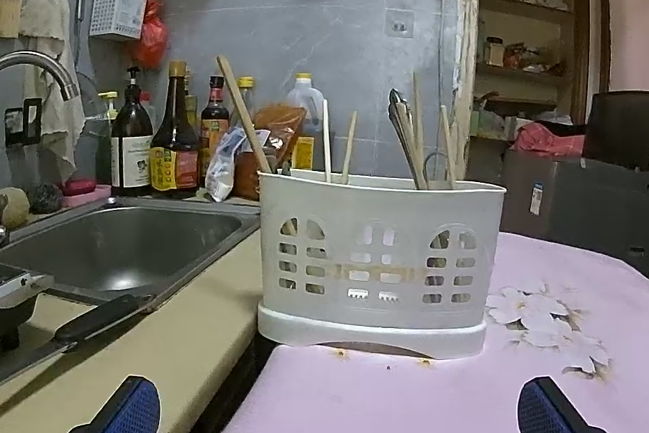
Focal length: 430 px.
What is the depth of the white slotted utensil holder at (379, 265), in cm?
32.6
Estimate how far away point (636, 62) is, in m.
1.303
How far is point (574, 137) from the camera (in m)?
1.642
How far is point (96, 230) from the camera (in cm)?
67.5
